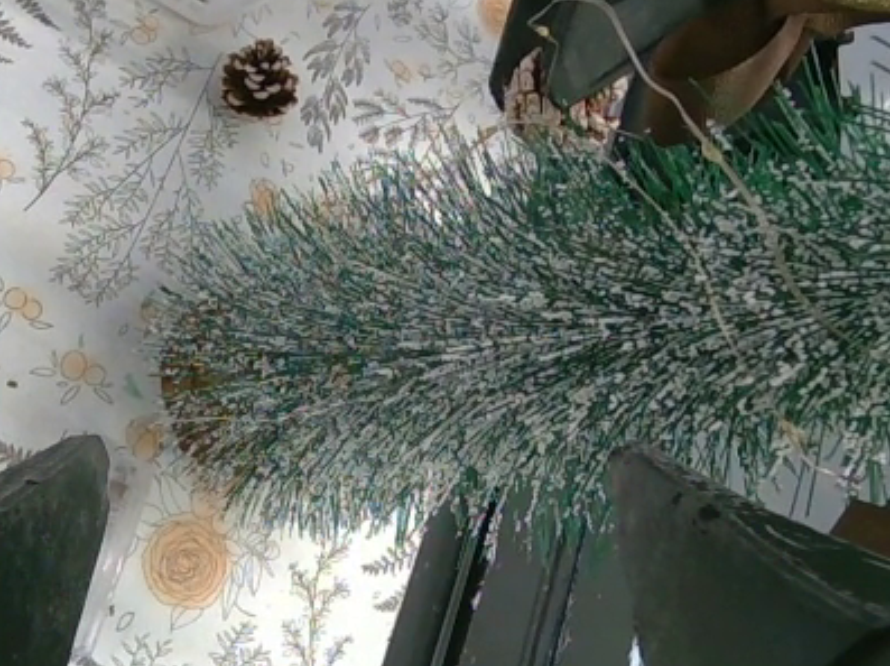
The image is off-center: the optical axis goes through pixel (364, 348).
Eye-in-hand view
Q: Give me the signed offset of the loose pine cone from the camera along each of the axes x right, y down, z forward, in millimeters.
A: [-50, -132, 423]
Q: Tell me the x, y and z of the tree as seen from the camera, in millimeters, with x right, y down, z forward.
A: [48, -6, 189]
